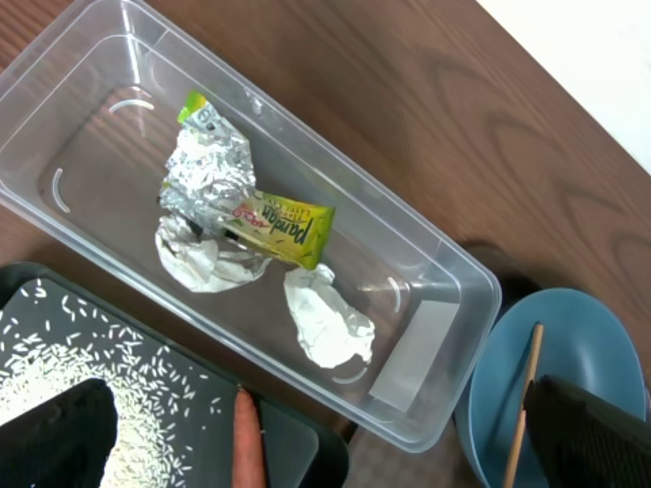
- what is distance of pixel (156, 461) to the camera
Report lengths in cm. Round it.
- It's roughly 31 cm from the lens.
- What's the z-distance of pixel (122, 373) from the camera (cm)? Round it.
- 31 cm, roughly.
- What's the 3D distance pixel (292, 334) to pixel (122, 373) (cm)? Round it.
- Looks like 13 cm.
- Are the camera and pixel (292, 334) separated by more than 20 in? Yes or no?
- no
